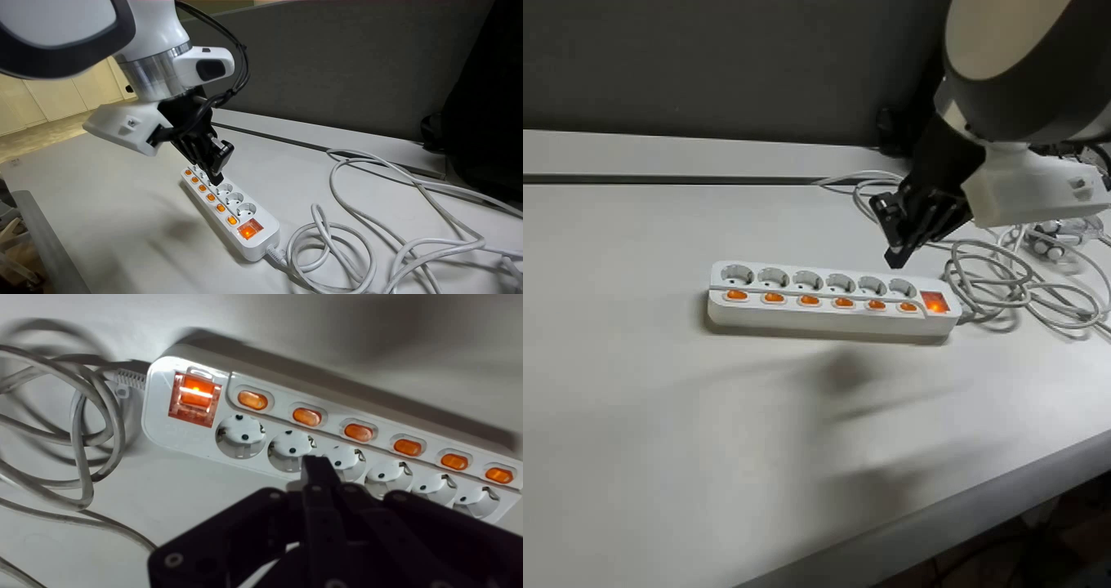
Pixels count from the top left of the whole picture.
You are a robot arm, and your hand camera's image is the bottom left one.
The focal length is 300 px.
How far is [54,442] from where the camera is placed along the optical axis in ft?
0.872

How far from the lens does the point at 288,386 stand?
216 millimetres

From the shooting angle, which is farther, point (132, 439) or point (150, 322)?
point (132, 439)

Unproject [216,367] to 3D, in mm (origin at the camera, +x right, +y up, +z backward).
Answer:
(-32, 51, -204)

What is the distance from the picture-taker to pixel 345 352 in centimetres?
23.3

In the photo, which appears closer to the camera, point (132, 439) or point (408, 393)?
point (408, 393)

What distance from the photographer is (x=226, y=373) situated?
20.5cm

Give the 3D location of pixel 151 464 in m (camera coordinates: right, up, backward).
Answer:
(-0.108, -0.022, -0.290)

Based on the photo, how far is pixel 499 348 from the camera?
0.752 feet

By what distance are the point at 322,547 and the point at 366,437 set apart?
0.162 m

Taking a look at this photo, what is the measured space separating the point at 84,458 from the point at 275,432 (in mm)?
172

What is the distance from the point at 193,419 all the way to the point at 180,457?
3.01 inches

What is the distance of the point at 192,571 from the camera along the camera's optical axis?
0.275ft

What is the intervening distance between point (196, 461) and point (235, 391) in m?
0.103

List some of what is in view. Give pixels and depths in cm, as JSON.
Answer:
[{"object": "larger lit red switch", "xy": [195, 399], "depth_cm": 21.4}]

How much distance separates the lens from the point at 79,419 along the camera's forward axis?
258mm

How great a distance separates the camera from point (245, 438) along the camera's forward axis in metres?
0.250

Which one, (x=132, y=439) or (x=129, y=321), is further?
(x=132, y=439)
